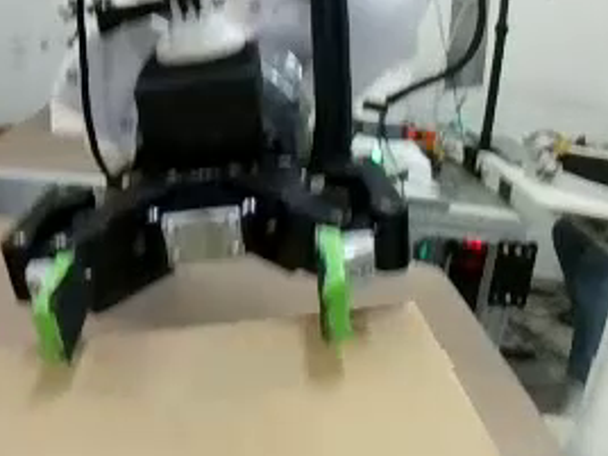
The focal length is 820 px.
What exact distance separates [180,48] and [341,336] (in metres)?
0.15

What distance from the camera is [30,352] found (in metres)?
0.29

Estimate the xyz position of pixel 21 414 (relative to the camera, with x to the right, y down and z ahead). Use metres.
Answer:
(-0.092, 0.060, 0.253)

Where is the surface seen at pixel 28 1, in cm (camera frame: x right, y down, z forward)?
(-100.7, -89.0, 294.2)

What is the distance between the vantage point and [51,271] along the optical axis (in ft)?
0.92

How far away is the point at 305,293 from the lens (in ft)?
2.19

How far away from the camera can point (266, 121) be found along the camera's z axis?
13.74 inches

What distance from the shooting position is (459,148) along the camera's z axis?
2.25 m

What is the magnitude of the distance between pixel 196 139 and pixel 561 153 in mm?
1676

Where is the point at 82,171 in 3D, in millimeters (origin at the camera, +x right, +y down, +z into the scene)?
(-449, -123, 1651)

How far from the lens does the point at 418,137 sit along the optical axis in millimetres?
2073

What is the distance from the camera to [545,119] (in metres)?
3.35

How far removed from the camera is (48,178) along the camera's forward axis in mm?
1609

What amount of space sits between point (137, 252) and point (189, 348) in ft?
0.18

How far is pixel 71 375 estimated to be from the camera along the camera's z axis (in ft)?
0.91
